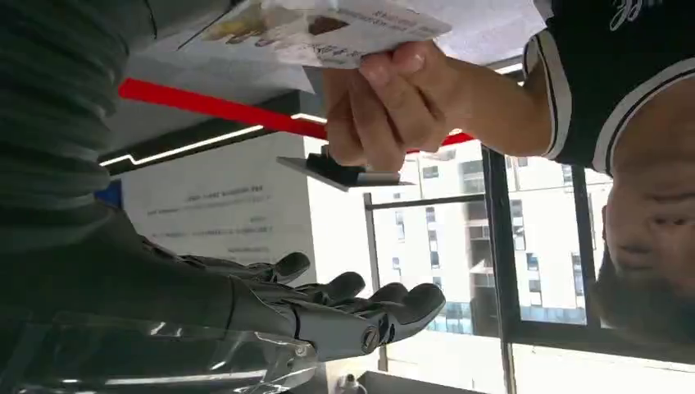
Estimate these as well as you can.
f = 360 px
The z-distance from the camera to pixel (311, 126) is 114.3 cm.
